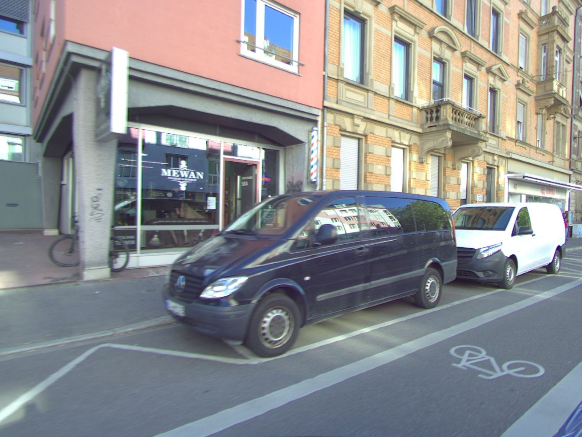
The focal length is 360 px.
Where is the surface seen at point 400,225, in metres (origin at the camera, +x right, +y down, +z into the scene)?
(1.67, 0.10, 5.44)

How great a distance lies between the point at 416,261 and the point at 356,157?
256 inches

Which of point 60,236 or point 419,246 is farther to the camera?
point 60,236

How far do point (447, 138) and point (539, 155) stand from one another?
12116 mm

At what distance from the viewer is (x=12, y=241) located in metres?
12.3

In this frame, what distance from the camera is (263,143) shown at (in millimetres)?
10251

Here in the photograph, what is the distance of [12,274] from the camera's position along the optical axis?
284 inches

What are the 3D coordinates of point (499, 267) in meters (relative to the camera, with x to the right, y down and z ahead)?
(4.27, 0.97, 7.17)

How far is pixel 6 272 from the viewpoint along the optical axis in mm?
7395

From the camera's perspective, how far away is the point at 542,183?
817 inches

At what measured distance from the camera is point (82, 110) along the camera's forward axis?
674cm

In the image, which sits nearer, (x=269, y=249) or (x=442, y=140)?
(x=269, y=249)

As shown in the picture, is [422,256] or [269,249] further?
[422,256]

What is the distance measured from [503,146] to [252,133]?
13830 mm

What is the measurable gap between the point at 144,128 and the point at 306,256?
5876 mm

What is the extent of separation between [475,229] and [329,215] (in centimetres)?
424

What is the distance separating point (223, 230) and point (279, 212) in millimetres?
1010

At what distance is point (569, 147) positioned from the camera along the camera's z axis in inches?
941

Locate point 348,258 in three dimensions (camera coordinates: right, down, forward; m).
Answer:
(0.72, 0.48, 4.50)

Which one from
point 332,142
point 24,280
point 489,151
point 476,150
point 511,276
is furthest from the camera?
point 489,151

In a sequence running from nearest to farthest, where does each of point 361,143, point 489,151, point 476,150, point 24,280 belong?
1. point 24,280
2. point 361,143
3. point 476,150
4. point 489,151

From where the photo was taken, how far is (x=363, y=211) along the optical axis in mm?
4926

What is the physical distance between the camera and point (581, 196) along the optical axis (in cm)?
2666
